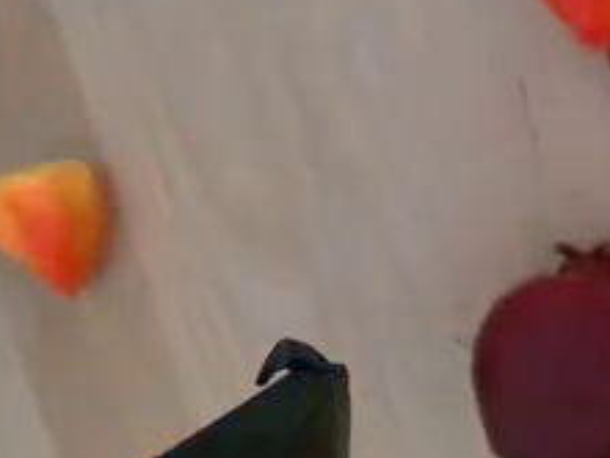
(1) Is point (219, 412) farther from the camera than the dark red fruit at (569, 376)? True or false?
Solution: true
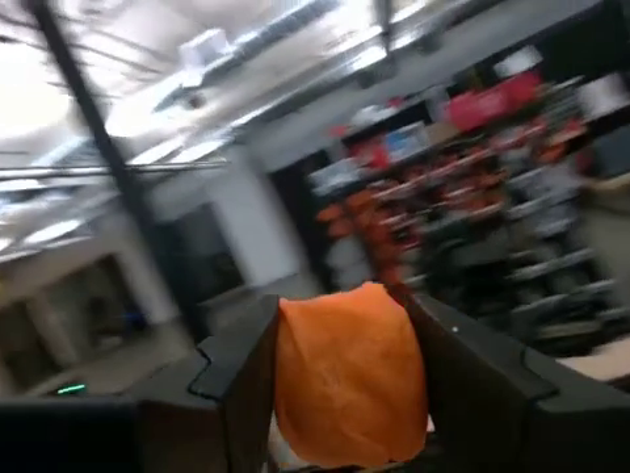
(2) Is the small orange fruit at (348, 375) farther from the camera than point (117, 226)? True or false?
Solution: false
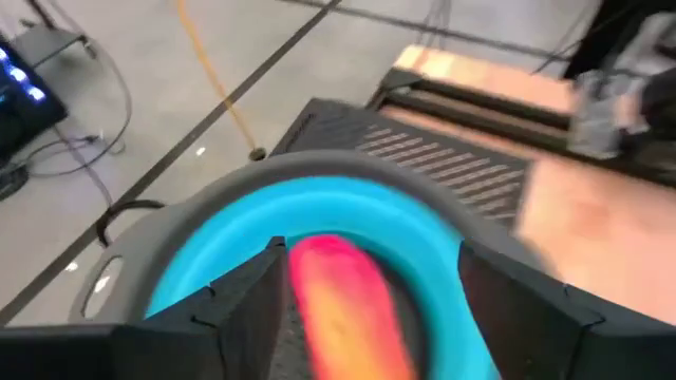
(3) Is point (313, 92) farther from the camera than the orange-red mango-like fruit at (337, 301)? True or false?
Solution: true
